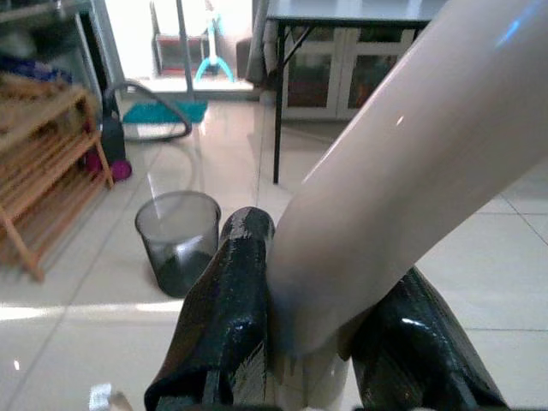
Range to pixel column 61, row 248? Around 47.5 inches.
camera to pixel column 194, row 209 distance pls 41.0 inches.
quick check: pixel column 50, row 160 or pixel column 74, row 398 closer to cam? Pixel column 74, row 398 is in front.
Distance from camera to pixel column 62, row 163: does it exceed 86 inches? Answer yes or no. No
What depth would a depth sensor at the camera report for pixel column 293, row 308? About 2.4 inches.
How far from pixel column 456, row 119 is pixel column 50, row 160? Just about 56.0 inches.
